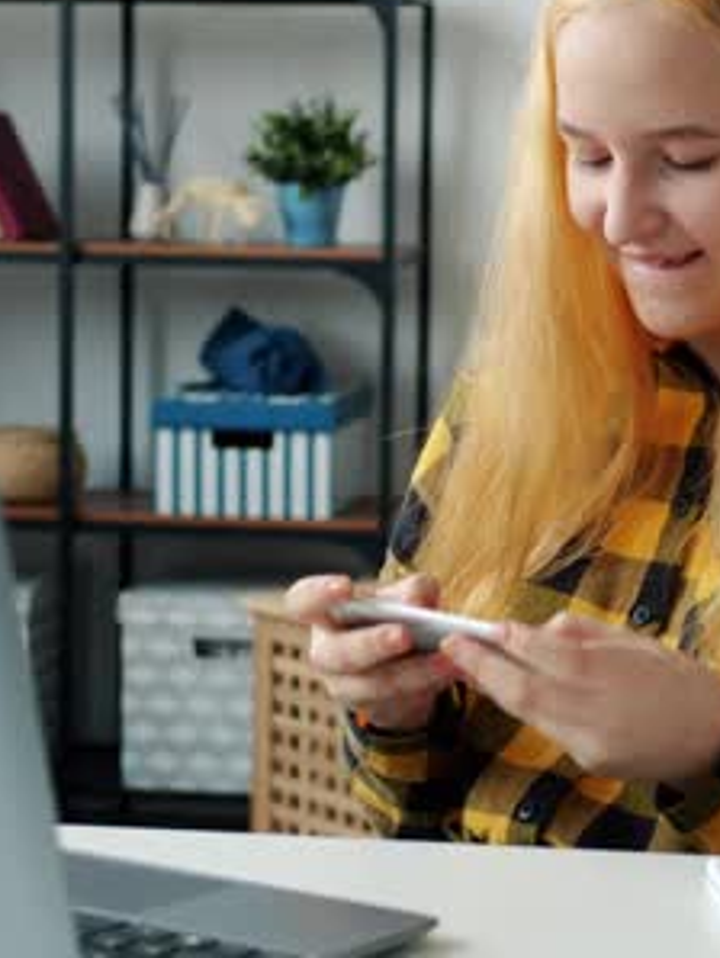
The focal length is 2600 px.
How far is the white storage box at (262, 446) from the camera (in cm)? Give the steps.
Endpoints: (152, 455), (373, 453)
Real span ≈ 34.6 cm
Span in the image = √((373 - 152)² + (455 - 453)²) = 221 px
Distance from the camera = focal length × real span / span in the image = 2600 × 34.6 / 221 = 407.1 cm
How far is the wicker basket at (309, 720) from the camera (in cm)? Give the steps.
Endpoints: (276, 594), (274, 833)
Real span ≈ 33.8 cm
Span in the image = √((276 - 274)² + (833 - 594)²) = 239 px
Distance from the camera = focal length × real span / span in the image = 2600 × 33.8 / 239 = 367.7 cm
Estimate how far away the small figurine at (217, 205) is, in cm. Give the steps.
Endpoints: (161, 210), (273, 210)
Real span ≈ 18.0 cm
Span in the image = 273 - 161 = 112 px
Distance from the camera = focal length × real span / span in the image = 2600 × 18.0 / 112 = 417.9 cm
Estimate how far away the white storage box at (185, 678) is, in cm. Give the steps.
Endpoints: (185, 584), (185, 795)
Real span ≈ 32.9 cm
Span in the image = 795 - 584 = 211 px
Distance from the camera = focal length × real span / span in the image = 2600 × 32.9 / 211 = 405.4 cm
